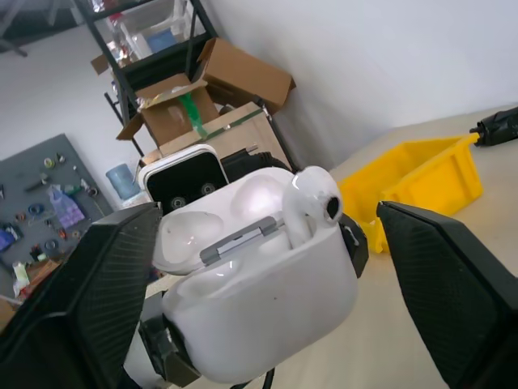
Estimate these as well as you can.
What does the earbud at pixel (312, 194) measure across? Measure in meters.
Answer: 0.018m
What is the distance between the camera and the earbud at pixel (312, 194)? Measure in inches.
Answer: 3.4in
